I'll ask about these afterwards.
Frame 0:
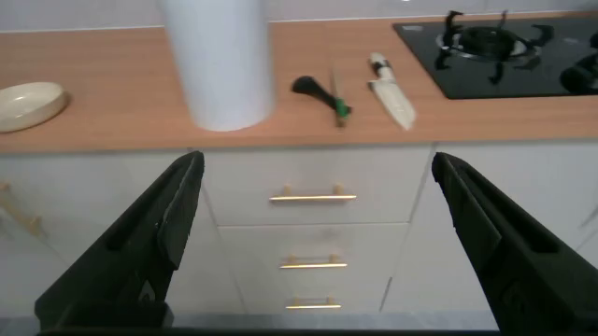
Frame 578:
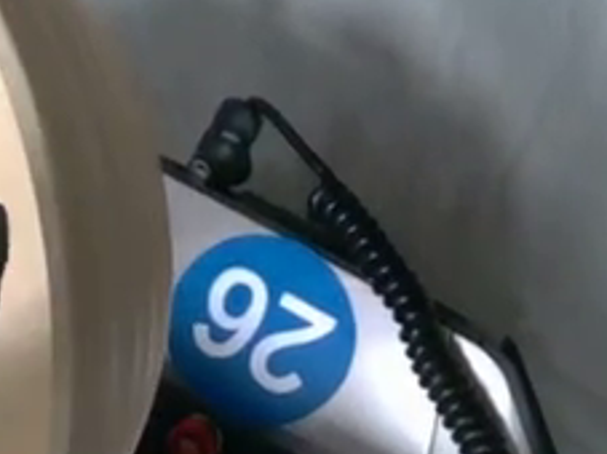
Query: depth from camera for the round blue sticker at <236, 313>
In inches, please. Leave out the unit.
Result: 17.7
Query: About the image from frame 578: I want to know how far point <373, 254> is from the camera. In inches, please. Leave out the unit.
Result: 17.0
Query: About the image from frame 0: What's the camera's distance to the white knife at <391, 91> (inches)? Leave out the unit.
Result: 18.7
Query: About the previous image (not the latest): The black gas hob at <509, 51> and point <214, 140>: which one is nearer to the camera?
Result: point <214, 140>
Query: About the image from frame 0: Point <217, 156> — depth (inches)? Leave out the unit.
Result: 17.7
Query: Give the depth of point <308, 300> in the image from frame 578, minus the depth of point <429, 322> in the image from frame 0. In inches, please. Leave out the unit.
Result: -16.9
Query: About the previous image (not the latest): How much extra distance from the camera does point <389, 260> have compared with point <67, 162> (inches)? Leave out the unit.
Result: 7.6
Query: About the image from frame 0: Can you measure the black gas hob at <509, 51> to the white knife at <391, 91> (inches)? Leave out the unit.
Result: 11.8
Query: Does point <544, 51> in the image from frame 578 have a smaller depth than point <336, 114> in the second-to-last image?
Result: nope
